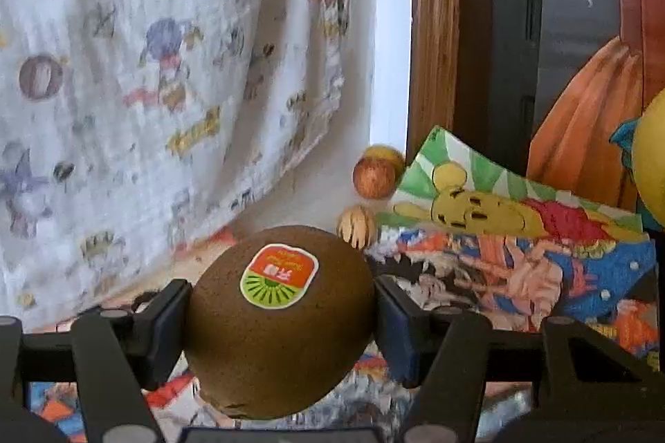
What distance is the kiwi from the camera at?
Options: 12 cm | 7 cm | 2 cm | 4 cm

12 cm

So how far is the green-and-orange sticker near (277, 276) from the kiwi near (270, 345)? A rough figure will do.

2 cm.

Can you tell how far the green-and-orange sticker is from the camera?
Options: 13 cm | 26 cm

13 cm

